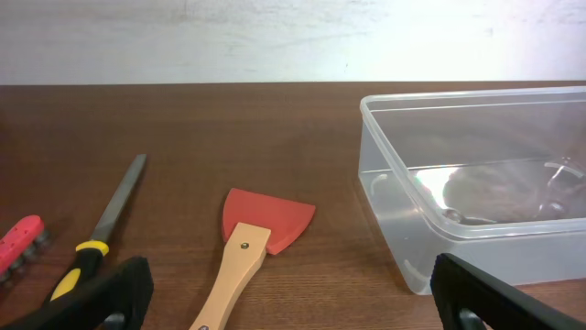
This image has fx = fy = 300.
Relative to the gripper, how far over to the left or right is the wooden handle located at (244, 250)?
Left 1.7 inches.
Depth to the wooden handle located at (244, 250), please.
10.3 inches.
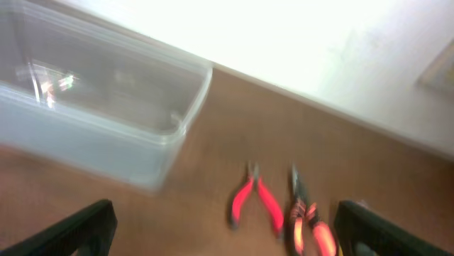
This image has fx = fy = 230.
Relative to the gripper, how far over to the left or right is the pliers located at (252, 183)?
Right 1.5 inches.
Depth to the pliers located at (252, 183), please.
12.8 inches.
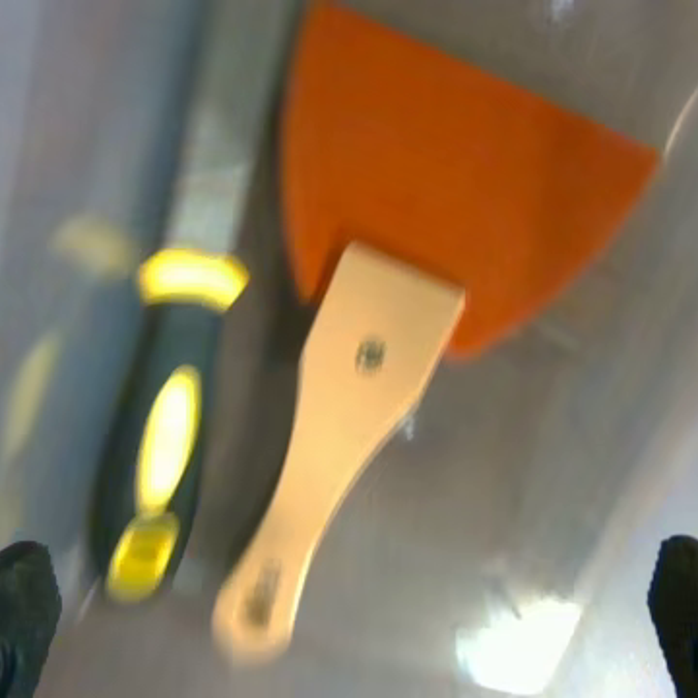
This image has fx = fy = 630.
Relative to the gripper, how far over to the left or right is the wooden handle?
Right 0.3 inches.
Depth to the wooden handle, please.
6.4 inches.
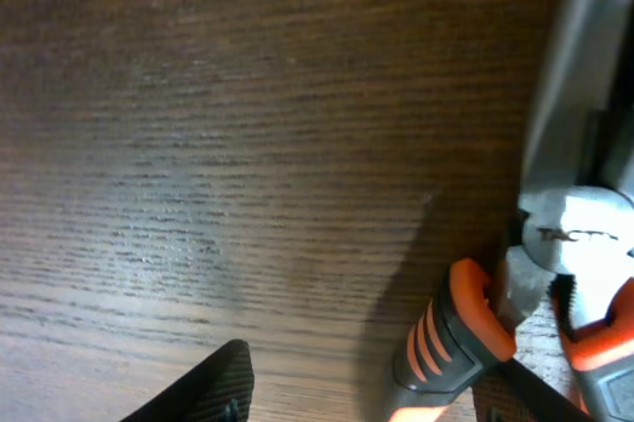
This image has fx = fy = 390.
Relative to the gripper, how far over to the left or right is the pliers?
Right 1.4 inches.
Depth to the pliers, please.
2.0 inches.
